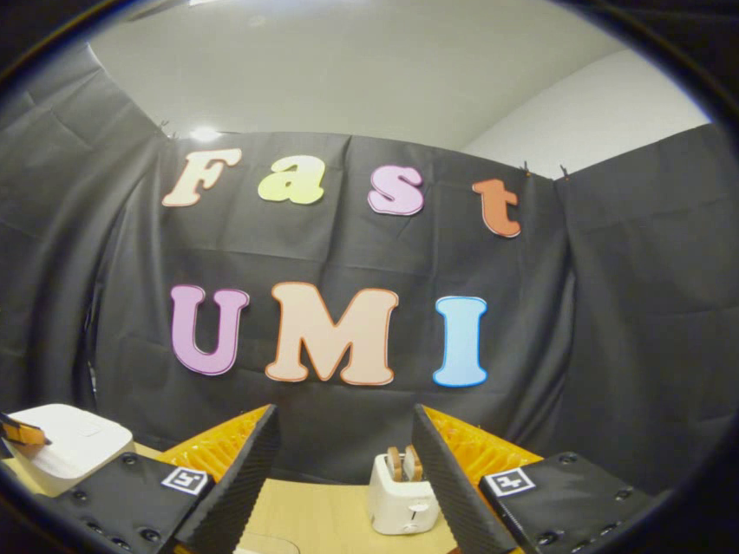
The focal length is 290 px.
Estimate how far from the lens point 360,393 is.
Options: 436 millimetres | 752 millimetres

752 millimetres

Please report the distance between the lens and point 446,381.
Options: 210 millimetres | 788 millimetres | 109 millimetres | 407 millimetres

788 millimetres

Okay, point 384,470 versus point 418,244: which one's closer to the camera?
Options: point 384,470 | point 418,244

point 384,470

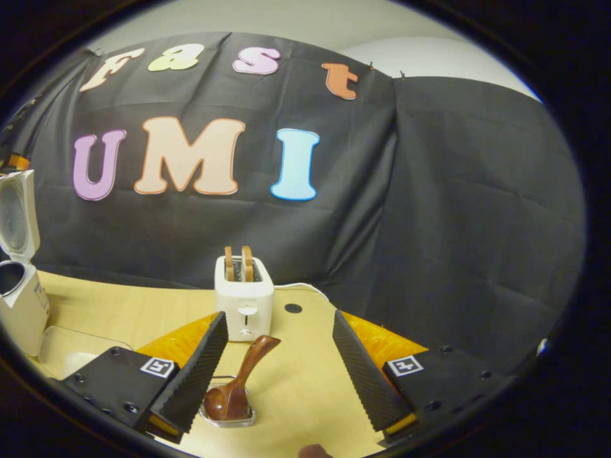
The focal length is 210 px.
Estimate how far from the lens point 435,238 is.
Options: 1324 millimetres | 728 millimetres

728 millimetres

Please report the distance between the lens and the white toaster at 244,299.
Options: 519 millimetres | 740 millimetres | 363 millimetres

363 millimetres

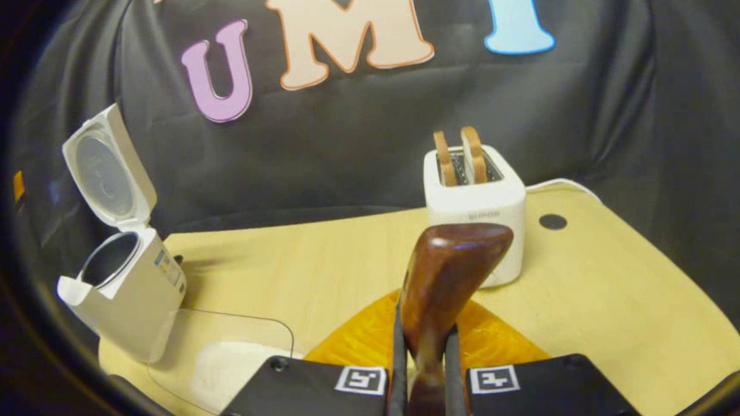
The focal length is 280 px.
Estimate how far from the lens the wooden table at 632,328 is.
Options: 193 millimetres | 121 millimetres | 492 millimetres | 308 millimetres

193 millimetres

Please report the distance between the lens and the dark wooden spoon at 443,278.
Options: 146 millimetres | 80 millimetres

80 millimetres

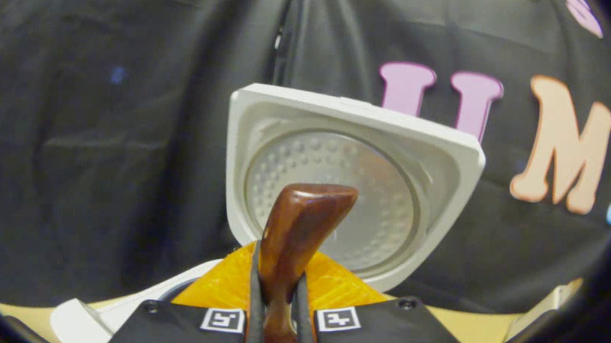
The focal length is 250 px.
Estimate how far from the lens point 259,19 is.
Options: 500 millimetres | 328 millimetres

500 millimetres

Please report the distance between the lens and point 411,3.
Options: 740 millimetres | 467 millimetres

467 millimetres

